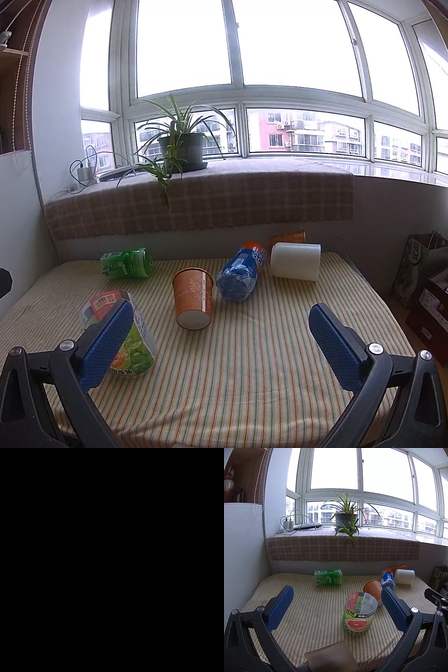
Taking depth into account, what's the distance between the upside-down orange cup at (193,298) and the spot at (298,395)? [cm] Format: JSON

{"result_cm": 20.2}

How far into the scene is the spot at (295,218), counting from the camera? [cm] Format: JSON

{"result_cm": 52.2}

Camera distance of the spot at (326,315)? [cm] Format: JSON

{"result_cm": 8.5}

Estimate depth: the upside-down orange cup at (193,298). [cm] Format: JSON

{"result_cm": 29.5}

